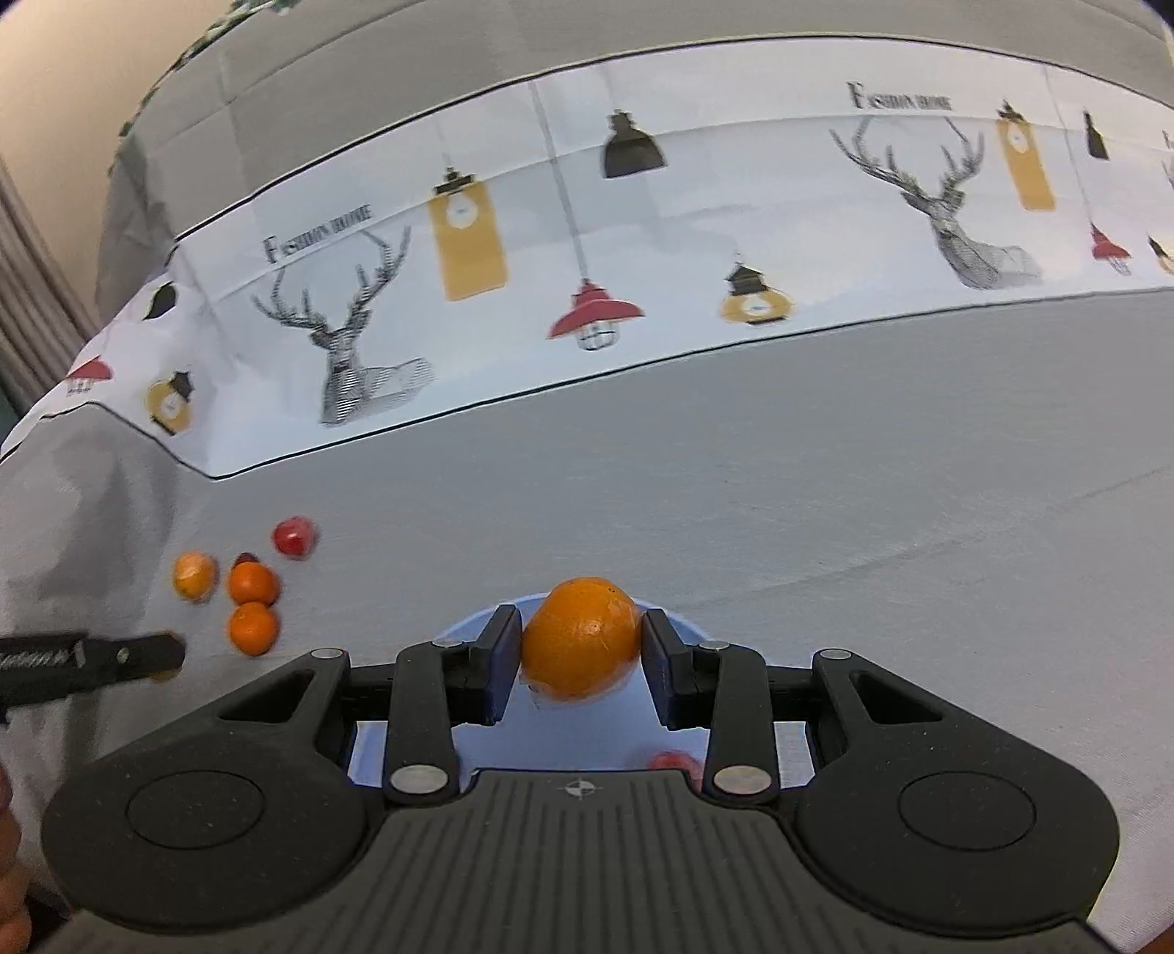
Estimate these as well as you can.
Q1. Across the image, toward the orange at (580, 643), which way does the red fruit at (295, 534) need to go? Left or right?
A1. right

Q2. i need to know: does the red fruit at (295, 534) go farther from the camera or closer to the camera when it's moved to the orange at (580, 643)?
A2. closer

Q3. With fingers that open to 6 cm, is the orange at (580, 643) narrow enough for the gripper to close around it? (yes/no)
A3. yes

